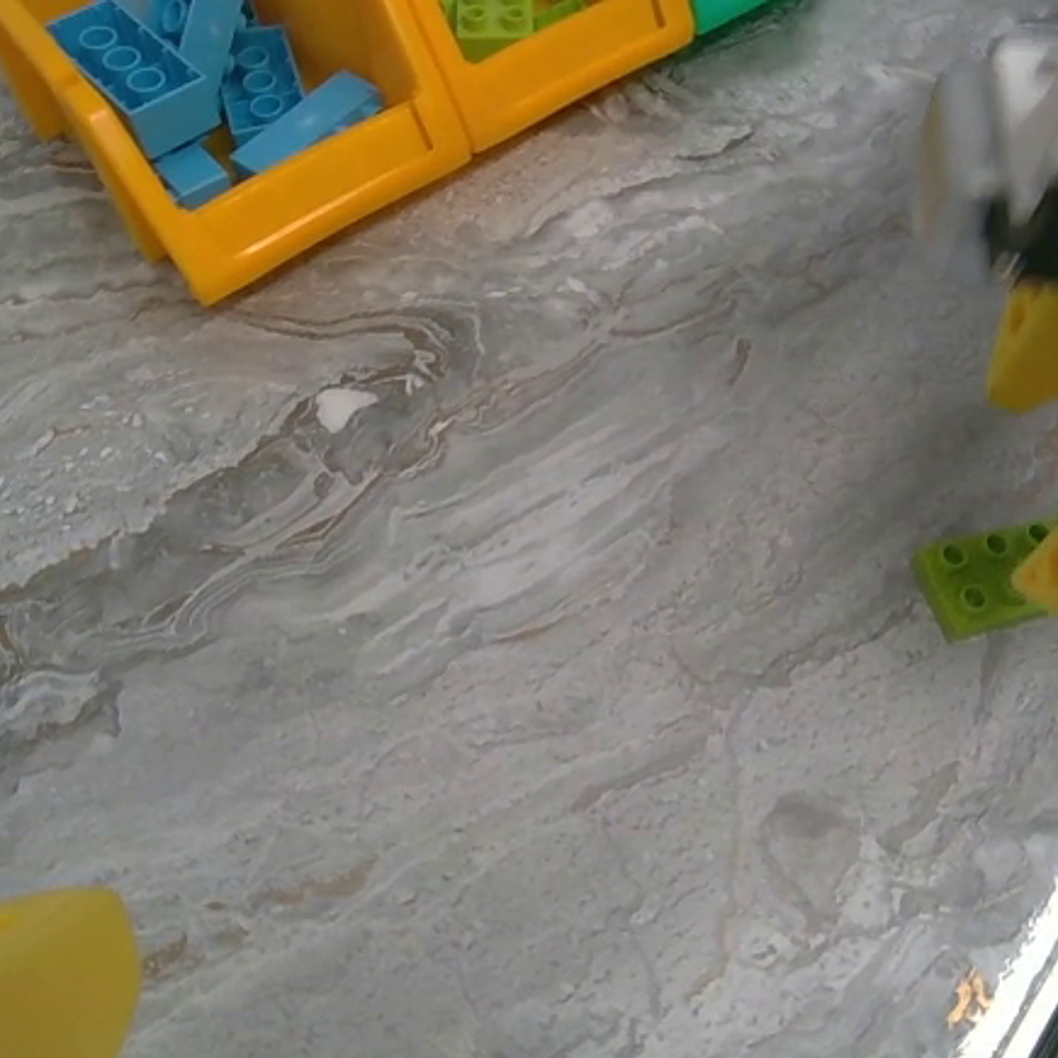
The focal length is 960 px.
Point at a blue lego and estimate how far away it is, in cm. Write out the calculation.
Pixel: (346, 98)
Opposite edges: (231, 158), (372, 86)
Apparent size = √((372 − 231)² + (158 − 86)²) = 158 px
Physical size ≈ 6.2 cm
Depth = focal length × physical size / apparent size = 960 × 6.2 / 158 = 37.7 cm
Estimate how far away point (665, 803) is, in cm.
28.4
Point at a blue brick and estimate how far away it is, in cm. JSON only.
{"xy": [195, 176], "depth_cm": 34.7}
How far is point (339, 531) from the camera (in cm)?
32.1
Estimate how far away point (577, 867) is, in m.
0.275
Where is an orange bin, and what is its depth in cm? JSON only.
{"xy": [280, 212], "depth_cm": 33.7}
